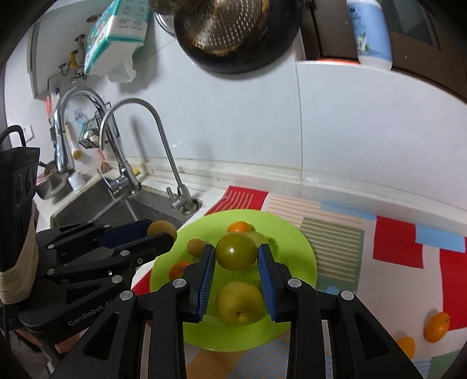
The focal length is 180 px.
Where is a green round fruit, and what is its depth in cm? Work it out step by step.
Location: (235, 249)
Opposite edges: (215, 251), (257, 251)
Span in pixels = 257 - 215 = 42 px
Real span ≈ 2.8 cm
Depth = focal length · real span / span in pixels = 180 · 2.8 / 42 = 12.0 cm
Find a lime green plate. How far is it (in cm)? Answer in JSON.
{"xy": [291, 249], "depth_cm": 22.8}
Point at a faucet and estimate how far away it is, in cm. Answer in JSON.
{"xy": [184, 203], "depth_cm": 37.0}
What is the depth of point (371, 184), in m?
0.238
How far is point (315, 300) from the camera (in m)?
0.062
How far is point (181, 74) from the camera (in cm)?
29.5
